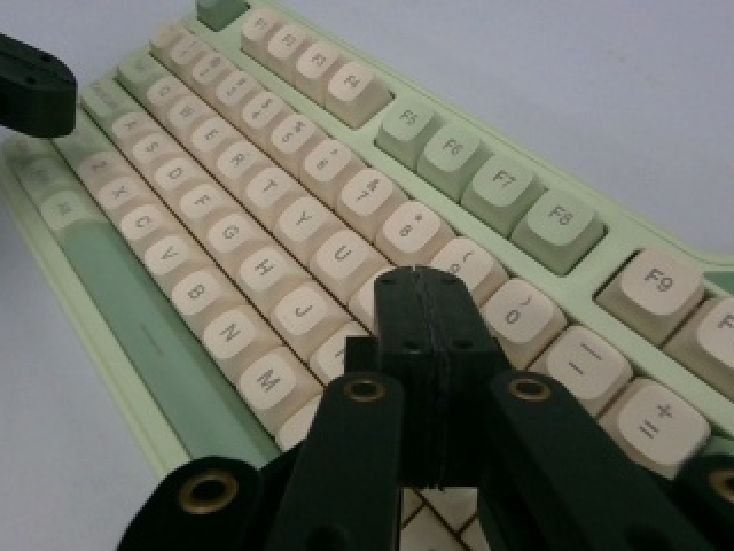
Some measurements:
Input: Who's closer to the camera, the spot at x=129, y=79 or the spot at x=503, y=379?
Output: Going with the spot at x=503, y=379.
Input: What's the depth to the spot at x=508, y=506?
Output: Its depth is about 2.5 inches.
Input: Estimate how far from the lens the spot at x=595, y=274 is.
Output: 5.1 inches from the camera.
Input: depth of the spot at x=26, y=120
Output: Looks like 6.2 inches.
Input: Distance from camera: which is greater, the spot at x=207, y=320 or the spot at x=574, y=418?
Output: The spot at x=207, y=320 sits farther back.
